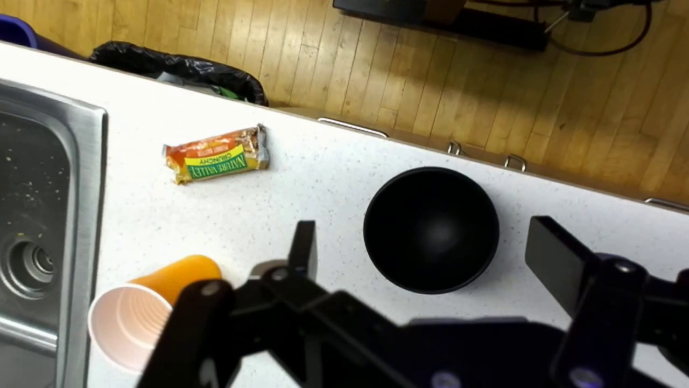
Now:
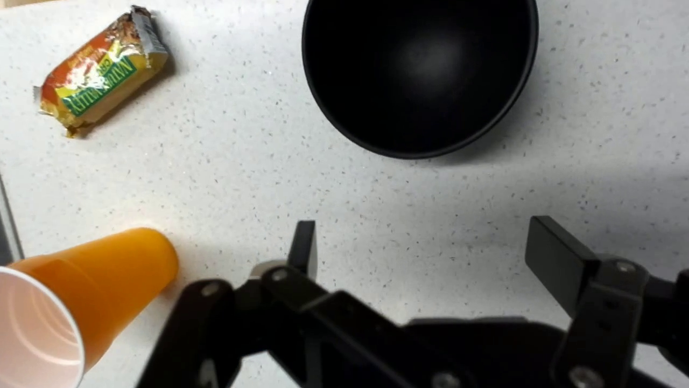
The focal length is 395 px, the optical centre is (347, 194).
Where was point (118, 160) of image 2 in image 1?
[203, 207]
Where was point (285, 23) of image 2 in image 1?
[352, 168]
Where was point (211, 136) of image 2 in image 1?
[277, 215]
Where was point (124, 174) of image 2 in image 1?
[204, 218]
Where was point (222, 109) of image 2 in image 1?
[291, 202]
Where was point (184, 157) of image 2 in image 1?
[253, 222]
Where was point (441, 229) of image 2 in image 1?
hidden
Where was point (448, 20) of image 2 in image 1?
[450, 207]
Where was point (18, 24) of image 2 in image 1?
[163, 93]
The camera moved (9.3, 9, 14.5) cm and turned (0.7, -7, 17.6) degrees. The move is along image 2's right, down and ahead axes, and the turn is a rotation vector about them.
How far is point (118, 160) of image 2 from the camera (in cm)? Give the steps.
Same point in image 1: (203, 207)
Lens distortion: small
With the camera's turn undone = (203, 207) rotated by (-0.7, 7, -17.6) degrees = (266, 246)
Parallax in x = 266 − 118 = 148 px
Pixels from centre = 266 − 347 = -81 px
Depth = (focal length × move right − pixels from centre × move ahead) ÷ parallax = (395 × 9.3 − (-81) × 14.5) ÷ 148 = (3673.5 − (-1174.5)) ÷ 148 = 4848 ÷ 148 = 32.8 cm
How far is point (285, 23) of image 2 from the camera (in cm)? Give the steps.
Same point in image 1: (352, 168)
Lens distortion: small
With the camera's turn undone = (352, 168) rotated by (-0.7, 7, -17.6) degrees = (392, 165)
Parallax in y = 165 − 23 = 142 px
Pixels from centre = 165 − 194 = -29 px
Depth = (focal length × move down − pixels from centre × move ahead) ÷ parallax = (395 × 9 − (-29) × 14.5) ÷ 142 = (3555 − (-420.5)) ÷ 142 = 3975.5 ÷ 142 = 28.0 cm
